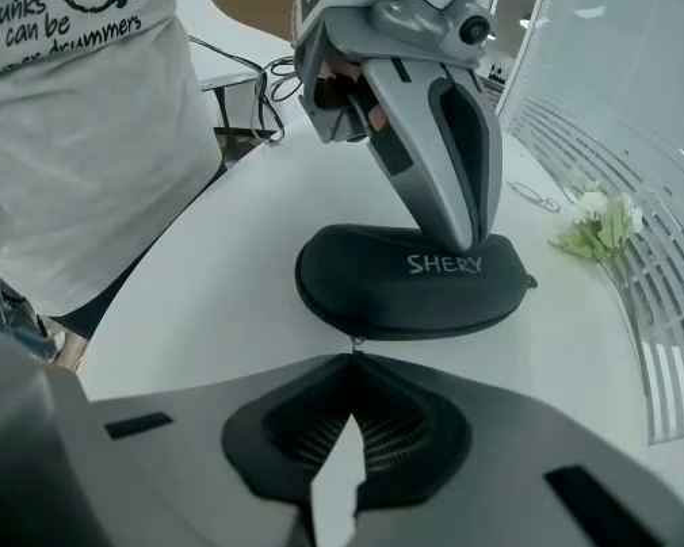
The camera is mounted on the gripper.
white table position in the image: (x=225, y=276)
